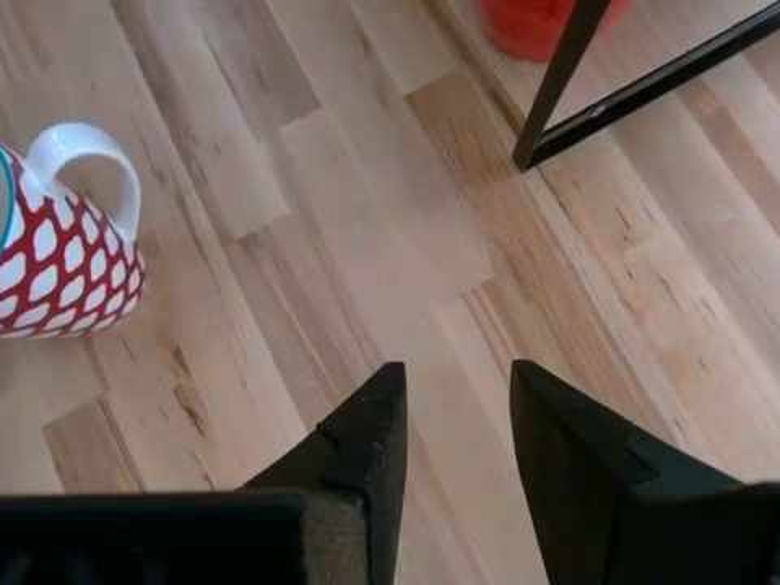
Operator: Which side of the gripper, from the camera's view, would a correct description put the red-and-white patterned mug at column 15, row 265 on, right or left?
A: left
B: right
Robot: A
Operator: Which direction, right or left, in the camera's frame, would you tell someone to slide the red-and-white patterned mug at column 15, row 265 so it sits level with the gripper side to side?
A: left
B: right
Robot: B
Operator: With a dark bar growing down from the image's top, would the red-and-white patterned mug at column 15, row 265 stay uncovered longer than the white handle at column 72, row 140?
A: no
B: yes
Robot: B
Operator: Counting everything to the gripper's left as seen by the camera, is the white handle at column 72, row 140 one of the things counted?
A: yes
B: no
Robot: A
